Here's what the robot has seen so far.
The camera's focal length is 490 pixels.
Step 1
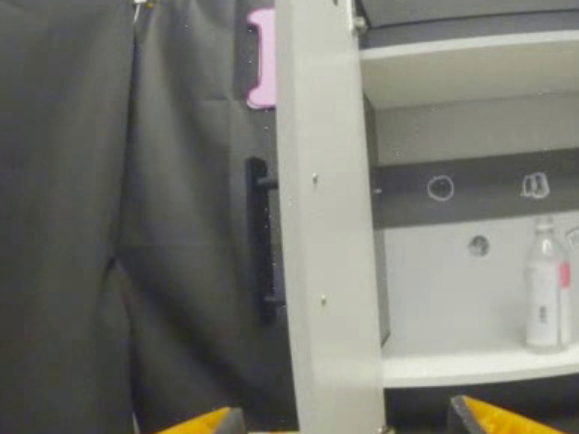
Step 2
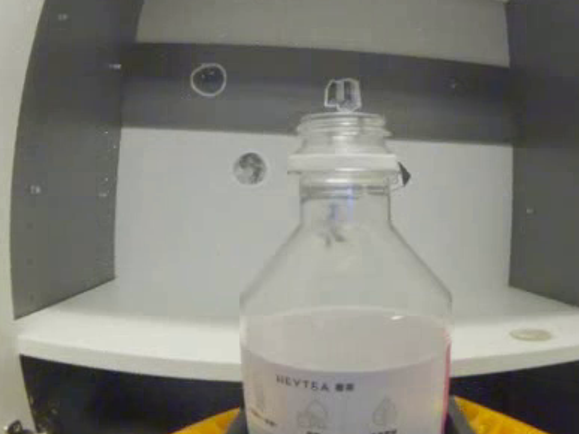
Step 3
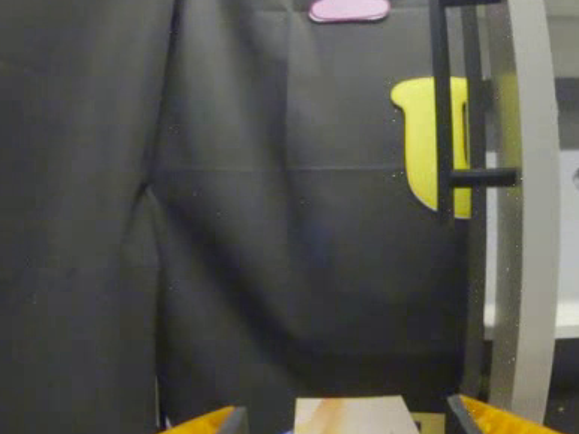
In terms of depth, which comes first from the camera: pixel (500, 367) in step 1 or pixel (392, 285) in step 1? pixel (500, 367) in step 1
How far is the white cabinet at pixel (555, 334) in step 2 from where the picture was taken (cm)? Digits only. 32.4
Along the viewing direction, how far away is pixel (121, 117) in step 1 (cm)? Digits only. 126.2
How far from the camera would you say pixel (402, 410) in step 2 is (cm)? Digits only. 11.2
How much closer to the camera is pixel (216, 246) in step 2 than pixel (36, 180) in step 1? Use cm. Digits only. 43.8
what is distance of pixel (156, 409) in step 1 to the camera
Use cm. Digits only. 114.6
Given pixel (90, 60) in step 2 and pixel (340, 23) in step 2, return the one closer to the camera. pixel (90, 60) in step 2
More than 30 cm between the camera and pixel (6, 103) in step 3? Yep
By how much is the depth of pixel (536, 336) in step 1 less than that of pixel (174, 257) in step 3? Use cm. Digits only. 45.2
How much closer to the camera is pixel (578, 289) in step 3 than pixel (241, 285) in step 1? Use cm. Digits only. 52.5
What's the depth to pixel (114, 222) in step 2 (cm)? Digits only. 53.5
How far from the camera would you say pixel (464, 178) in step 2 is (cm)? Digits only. 55.7
